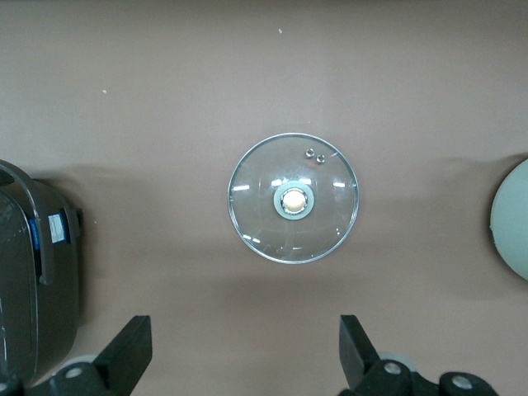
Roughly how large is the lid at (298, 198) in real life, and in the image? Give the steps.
Actual size ≈ 23.8 cm
Opposite edges: (228, 198), (358, 198)
Apparent size = 358 - 228 = 130 px
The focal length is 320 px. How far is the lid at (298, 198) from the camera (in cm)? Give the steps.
Distance from the camera = focal length × actual size / apparent size = 320 × 23.8 / 130 = 58.6 cm
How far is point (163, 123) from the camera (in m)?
0.585
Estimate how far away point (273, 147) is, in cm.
58.2
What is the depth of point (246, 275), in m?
0.603
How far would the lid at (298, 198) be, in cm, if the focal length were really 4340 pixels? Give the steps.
Distance from the camera = focal length × actual size / apparent size = 4340 × 23.8 / 130 = 794.6 cm
